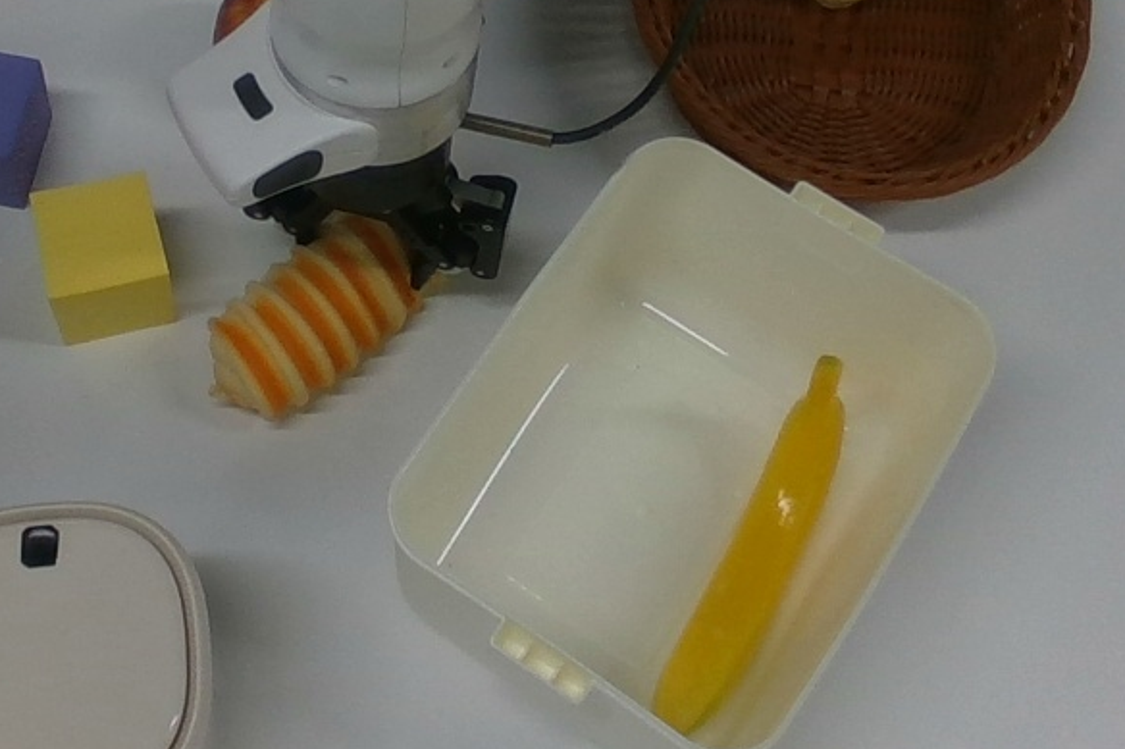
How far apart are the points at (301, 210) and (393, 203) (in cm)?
8.2
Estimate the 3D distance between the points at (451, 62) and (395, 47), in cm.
3.9
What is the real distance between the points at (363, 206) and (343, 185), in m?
0.02
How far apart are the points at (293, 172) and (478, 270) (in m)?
0.17
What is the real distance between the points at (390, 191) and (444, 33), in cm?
12.1
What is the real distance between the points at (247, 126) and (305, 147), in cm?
2.6
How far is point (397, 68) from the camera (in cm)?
66.5
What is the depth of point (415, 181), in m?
0.76
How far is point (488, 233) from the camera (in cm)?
81.0
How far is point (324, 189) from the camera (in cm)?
77.1
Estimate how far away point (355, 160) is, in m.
0.71
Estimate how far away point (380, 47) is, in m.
0.65
